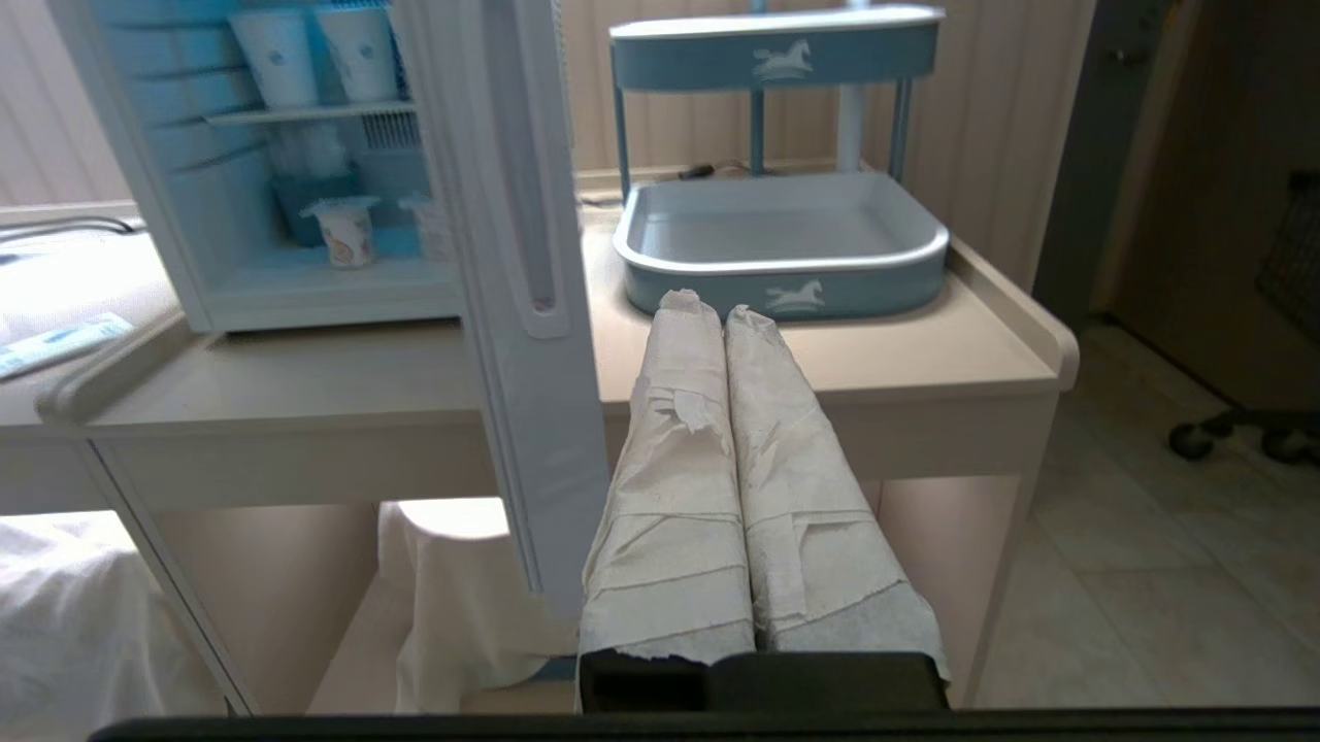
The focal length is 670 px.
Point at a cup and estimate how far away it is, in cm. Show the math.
Location: (268, 29)
Endpoints: (249, 64), (309, 54)
Apparent size = √((309 − 249)² + (64 − 54)²) = 61 px
Real size ≈ 5.8 cm
Distance from the camera = focal length × real size ÷ apparent size = 670 × 5.8 ÷ 61 = 63.7 cm
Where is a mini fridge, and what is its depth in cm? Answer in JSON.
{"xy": [456, 147], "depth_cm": 22.5}
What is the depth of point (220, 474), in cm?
59.0
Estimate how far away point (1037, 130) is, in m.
1.096
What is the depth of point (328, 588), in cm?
91.9
